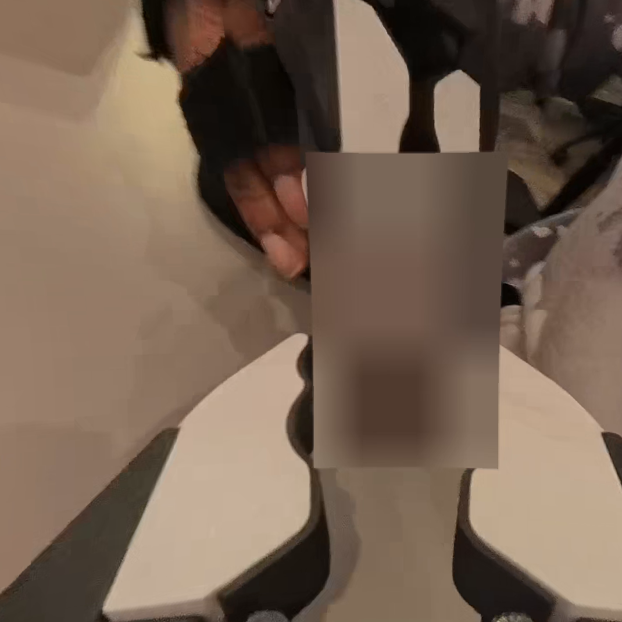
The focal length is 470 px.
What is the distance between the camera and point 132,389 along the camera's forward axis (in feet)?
0.682

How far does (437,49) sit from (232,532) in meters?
0.153

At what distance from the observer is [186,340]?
0.745 ft

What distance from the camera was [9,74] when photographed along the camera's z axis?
28.7 centimetres

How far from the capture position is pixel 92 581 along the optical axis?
65 mm

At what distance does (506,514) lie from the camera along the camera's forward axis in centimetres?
6.6

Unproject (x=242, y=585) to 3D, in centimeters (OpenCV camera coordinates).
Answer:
(-0.9, 3.8, 6.1)

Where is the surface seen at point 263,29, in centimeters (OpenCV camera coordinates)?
(-1.1, -8.2, 16.2)

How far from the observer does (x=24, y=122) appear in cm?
27.3

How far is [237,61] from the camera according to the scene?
0.131 m

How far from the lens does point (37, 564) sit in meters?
0.069

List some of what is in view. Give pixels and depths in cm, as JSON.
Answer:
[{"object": "black fingerless glove", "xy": [238, 100], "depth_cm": 13.5}]
